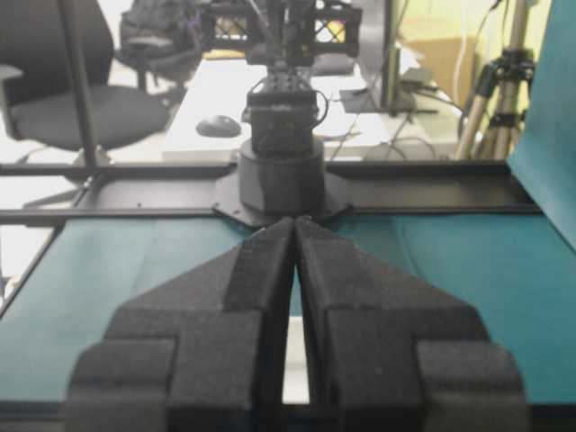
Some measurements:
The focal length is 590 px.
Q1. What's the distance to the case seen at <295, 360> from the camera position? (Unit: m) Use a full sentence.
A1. The estimated depth of the case seen at <295, 360> from the camera is 0.559 meters.

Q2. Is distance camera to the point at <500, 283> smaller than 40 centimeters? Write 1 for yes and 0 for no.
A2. 0

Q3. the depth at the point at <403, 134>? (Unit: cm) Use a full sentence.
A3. The point at <403, 134> appears at a camera distance of 130.9 centimeters.

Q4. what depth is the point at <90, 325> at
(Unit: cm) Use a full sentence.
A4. The depth of the point at <90, 325> is 61.3 centimeters.

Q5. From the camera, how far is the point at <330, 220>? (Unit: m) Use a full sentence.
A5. Seen from the camera, the point at <330, 220> lies at a depth of 0.799 meters.

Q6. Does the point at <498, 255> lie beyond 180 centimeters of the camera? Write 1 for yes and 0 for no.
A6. 0

